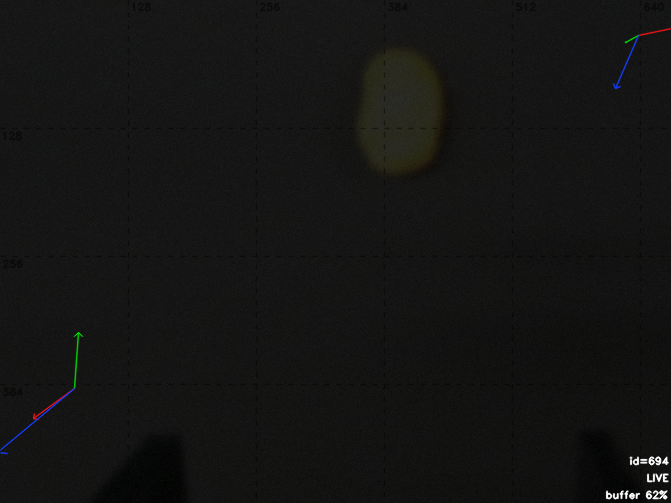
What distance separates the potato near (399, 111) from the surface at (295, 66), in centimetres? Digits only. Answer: 10.0
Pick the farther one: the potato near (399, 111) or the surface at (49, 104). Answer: surface at (49, 104)
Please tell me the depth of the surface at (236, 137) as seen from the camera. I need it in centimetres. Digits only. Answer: 55.7
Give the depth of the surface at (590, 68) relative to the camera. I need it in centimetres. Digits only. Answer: 49.8
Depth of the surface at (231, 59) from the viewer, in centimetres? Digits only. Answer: 54.2
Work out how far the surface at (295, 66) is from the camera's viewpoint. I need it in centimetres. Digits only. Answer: 53.5
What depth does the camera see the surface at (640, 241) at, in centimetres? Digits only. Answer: 52.7
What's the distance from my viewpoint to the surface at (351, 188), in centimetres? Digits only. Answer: 55.4
